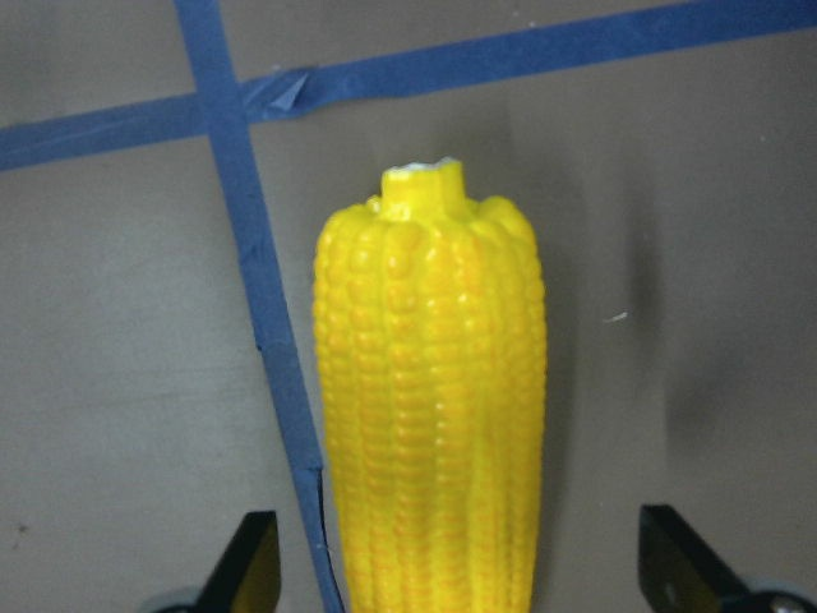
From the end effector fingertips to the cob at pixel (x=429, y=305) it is 0.08 m.
